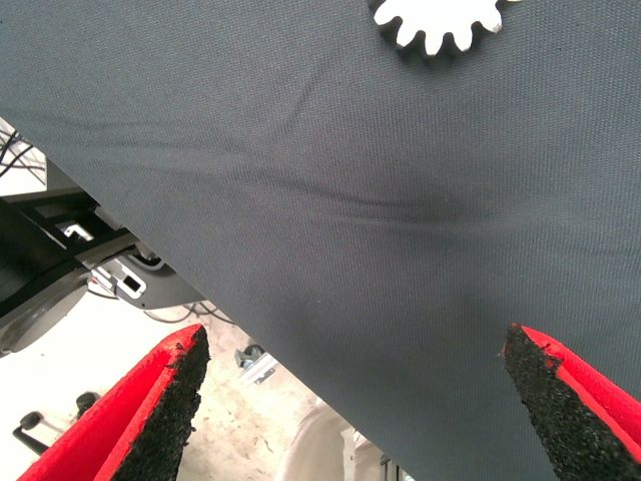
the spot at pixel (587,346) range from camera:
15.4 centimetres
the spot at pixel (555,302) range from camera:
15.0 centimetres
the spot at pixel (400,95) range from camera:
13.0 centimetres
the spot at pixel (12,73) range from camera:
14.9 centimetres
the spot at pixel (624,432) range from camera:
6.4 centimetres
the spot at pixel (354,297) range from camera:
16.3 centimetres
